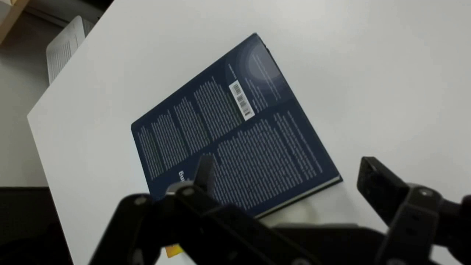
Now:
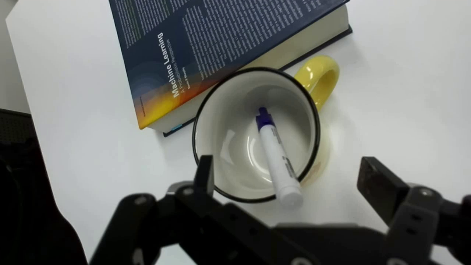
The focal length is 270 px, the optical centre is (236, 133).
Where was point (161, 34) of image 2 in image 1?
[182, 171]
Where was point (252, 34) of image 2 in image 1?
[262, 189]
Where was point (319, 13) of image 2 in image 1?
[316, 182]
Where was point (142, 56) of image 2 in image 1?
[166, 190]
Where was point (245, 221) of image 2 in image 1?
on the gripper
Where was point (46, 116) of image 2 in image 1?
[72, 217]
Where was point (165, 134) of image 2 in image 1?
hidden
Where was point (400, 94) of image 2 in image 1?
hidden
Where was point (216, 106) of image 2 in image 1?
out of view
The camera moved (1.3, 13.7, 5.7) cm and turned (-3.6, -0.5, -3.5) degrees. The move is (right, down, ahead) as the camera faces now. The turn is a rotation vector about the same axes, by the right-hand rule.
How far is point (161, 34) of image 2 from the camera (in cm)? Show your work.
In image 1: (182, 171)
Lens distortion: small
Corrected for the turn = (182, 171) rotated by (3.6, 0.5, 3.5) degrees = (183, 151)
Disparity in y = 151 - 34 = 117 px
Pixels from centre = 151 - 133 = 18 px
Depth = (focal length × move down - pixels from centre × move ahead) / disparity = (270 × 13.7 - 18 × 5.7) / 117 = (3699 - 102.6) / 117 = 3596.4 / 117 = 30.7 cm
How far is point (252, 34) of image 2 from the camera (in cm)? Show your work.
In image 1: (262, 189)
Lens distortion: small
Corrected for the turn = (262, 189) rotated by (3.6, 0.5, 3.5) degrees = (261, 173)
Disparity in y = 173 - 34 = 139 px
Pixels from centre = 173 - 133 = 40 px
Depth = (focal length × move down - pixels from centre × move ahead) / disparity = (270 × 13.7 - 40 × 5.7) / 139 = (3699 - 228) / 139 = 3471 / 139 = 25.0 cm
